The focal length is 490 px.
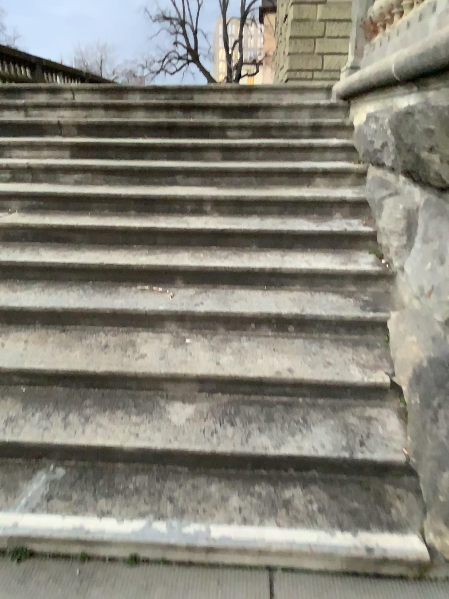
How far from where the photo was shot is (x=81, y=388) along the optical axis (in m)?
2.25

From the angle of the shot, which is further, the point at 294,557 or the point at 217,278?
the point at 217,278

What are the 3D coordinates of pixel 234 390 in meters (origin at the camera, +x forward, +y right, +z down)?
(2.26, 0.05, 0.45)

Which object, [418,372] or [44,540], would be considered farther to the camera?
[418,372]

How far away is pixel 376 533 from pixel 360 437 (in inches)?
15.2

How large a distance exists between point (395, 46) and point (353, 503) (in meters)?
2.84

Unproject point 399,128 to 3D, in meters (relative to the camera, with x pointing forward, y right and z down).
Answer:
(1.97, 0.70, -0.66)

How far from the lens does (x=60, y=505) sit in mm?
1807

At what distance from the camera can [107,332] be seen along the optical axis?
2508 mm

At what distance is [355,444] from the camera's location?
1.97 meters

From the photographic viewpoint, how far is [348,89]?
3588 millimetres

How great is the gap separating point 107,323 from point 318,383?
1116mm

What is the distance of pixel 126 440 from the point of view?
1965 mm

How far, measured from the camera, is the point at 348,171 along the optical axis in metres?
3.59

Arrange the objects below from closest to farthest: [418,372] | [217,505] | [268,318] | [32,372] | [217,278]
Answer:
[217,505]
[418,372]
[32,372]
[268,318]
[217,278]

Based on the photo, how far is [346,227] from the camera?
300cm

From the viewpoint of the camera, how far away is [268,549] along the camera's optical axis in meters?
1.62

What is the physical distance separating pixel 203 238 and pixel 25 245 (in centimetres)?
108

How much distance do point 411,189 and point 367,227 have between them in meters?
0.67

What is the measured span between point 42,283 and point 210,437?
1407mm

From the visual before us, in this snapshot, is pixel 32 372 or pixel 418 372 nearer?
pixel 418 372

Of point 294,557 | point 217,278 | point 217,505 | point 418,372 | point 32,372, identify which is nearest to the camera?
point 294,557

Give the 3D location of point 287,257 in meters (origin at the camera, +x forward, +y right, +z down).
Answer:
(2.89, 0.38, -0.21)
